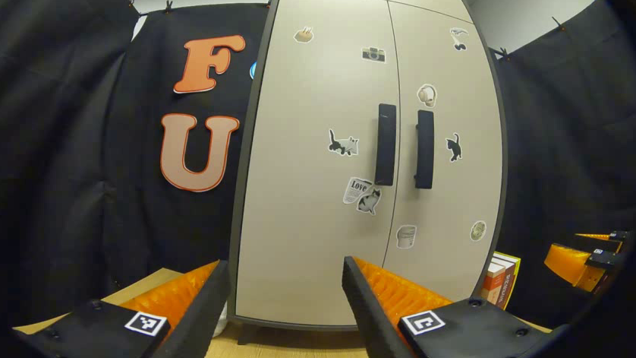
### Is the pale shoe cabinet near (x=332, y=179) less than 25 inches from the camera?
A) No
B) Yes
B

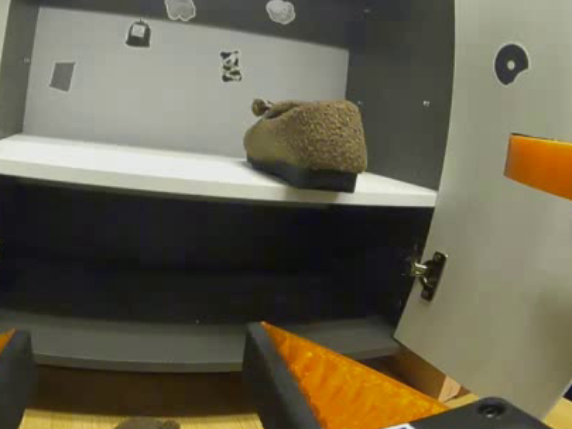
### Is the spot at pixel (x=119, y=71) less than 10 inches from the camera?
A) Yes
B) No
B

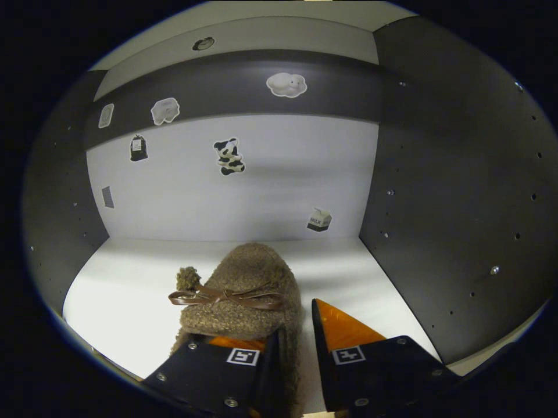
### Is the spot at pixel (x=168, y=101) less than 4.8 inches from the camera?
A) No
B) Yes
A

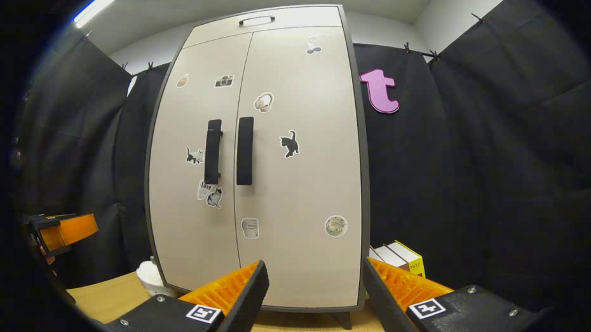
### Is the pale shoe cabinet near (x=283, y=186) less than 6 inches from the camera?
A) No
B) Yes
A

